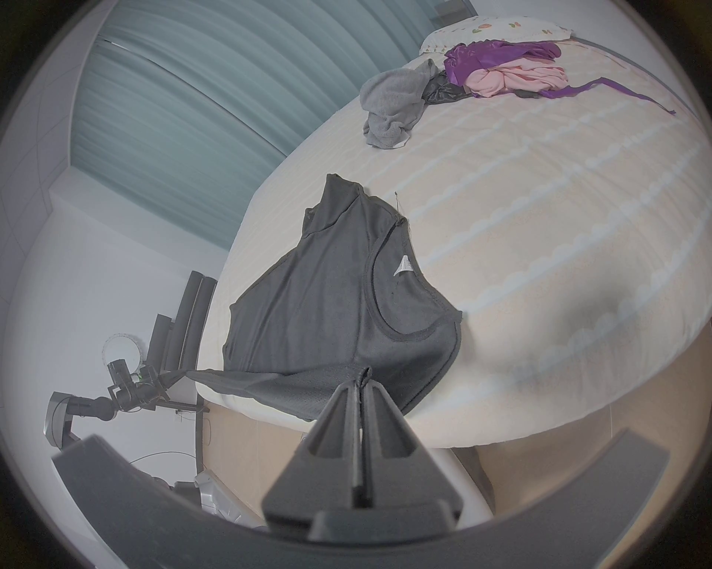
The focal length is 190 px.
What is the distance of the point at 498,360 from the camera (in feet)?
0.455

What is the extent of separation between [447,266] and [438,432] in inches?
6.87

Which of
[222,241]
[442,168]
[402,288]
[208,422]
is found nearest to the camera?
[402,288]

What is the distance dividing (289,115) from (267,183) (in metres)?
0.594

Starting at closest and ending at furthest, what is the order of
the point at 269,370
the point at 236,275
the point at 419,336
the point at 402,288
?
the point at 419,336 < the point at 402,288 < the point at 269,370 < the point at 236,275

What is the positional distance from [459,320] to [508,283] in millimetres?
61

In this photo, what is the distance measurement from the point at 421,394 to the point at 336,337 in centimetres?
13.6

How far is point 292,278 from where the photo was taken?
38.9 centimetres

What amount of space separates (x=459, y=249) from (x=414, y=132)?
32.0cm

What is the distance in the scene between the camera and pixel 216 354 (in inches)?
22.78

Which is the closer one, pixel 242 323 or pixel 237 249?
pixel 242 323

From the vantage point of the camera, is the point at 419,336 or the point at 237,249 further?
the point at 237,249

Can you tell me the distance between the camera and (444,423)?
14.8 centimetres

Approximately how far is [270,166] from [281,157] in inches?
5.70

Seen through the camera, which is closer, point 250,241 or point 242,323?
point 242,323

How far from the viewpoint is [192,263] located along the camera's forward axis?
1942 mm

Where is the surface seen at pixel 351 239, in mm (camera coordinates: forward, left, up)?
(313, 5, 73)

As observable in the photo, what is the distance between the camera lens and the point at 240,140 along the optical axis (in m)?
1.226

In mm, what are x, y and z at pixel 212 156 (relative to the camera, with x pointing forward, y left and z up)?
(1276, 1283, 1152)

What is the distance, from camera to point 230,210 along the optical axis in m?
1.863

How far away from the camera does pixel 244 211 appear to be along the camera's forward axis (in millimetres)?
1895

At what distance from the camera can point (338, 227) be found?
34.7cm

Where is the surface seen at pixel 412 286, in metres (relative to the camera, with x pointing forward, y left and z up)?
(0.217, -0.066, -0.003)
